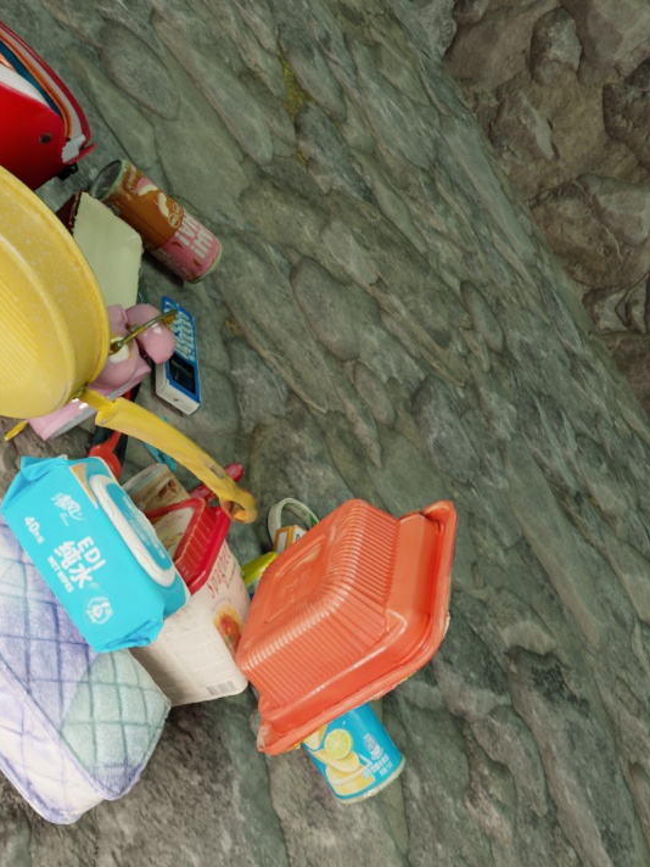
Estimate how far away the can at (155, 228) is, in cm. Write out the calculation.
Edge pixels: (100, 171), (212, 269)
True size parallel to the image plane ≈ 15.3 cm
Apparent size = √((212 − 100)² + (269 − 171)²) = 149 px
Focal length ≈ 1120 px
Distance from the camera = focal length × true size ÷ apparent size = 1120 × 15.3 ÷ 149 = 115.0 cm
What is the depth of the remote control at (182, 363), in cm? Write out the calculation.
Edge pixels: (171, 298), (179, 411)
True size parallel to the image plane ≈ 11.0 cm
Apparent size = √((179 − 171)² + (411 − 298)²) = 113 px
Distance from the camera = focal length × true size ÷ apparent size = 1120 × 11.0 ÷ 113 = 109.0 cm
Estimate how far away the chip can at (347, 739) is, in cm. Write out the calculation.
Edge pixels: (243, 568), (382, 790)
True size parallel to the image plane ≈ 22.4 cm
Apparent size = √((382 − 243)² + (790 − 568)²) = 262 px
Distance from the camera = focal length × true size ÷ apparent size = 1120 × 22.4 ÷ 262 = 95.8 cm
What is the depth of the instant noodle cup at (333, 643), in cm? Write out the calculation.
Edge pixels: (234, 654), (457, 523)
True size parallel to the image plane ≈ 18.6 cm
Apparent size = √((457 − 234)² + (654 − 523)²) = 259 px
Distance from the camera = focal length × true size ÷ apparent size = 1120 × 18.6 ÷ 259 = 80.4 cm
